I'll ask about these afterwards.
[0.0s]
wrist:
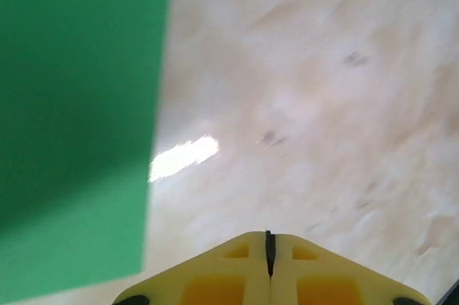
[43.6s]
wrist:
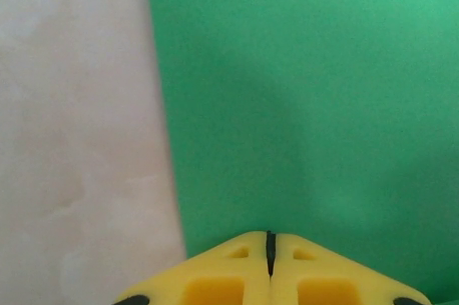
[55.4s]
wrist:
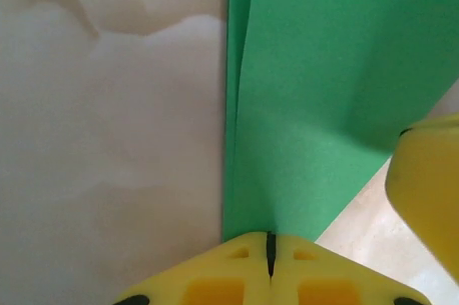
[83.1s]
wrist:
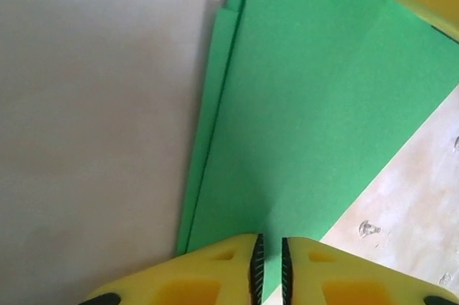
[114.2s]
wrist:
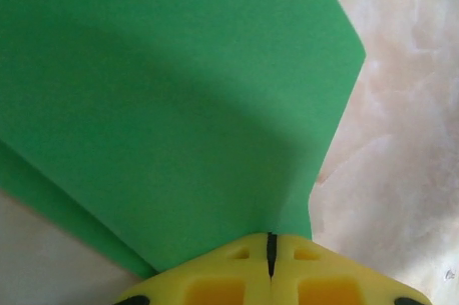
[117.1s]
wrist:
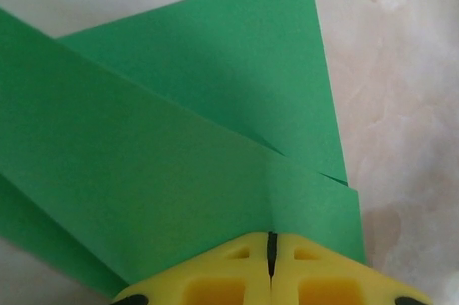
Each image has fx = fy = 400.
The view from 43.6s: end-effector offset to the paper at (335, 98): 1.5 cm right / 3.4 cm up / 1.6 cm forward.
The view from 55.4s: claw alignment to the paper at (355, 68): 1.9 cm right / 4.1 cm up.
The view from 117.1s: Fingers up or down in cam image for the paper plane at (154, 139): Up.
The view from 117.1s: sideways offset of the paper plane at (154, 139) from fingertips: 2.1 cm left.
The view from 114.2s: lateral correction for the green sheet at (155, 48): 1.9 cm left.
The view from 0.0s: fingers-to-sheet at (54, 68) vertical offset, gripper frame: 3.9 cm up.
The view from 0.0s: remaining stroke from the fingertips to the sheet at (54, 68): 2.2 cm.
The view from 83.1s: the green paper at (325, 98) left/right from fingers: 1.3 cm right.
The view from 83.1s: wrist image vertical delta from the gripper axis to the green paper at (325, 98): 3.4 cm up.
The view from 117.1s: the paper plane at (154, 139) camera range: 7.1 cm.
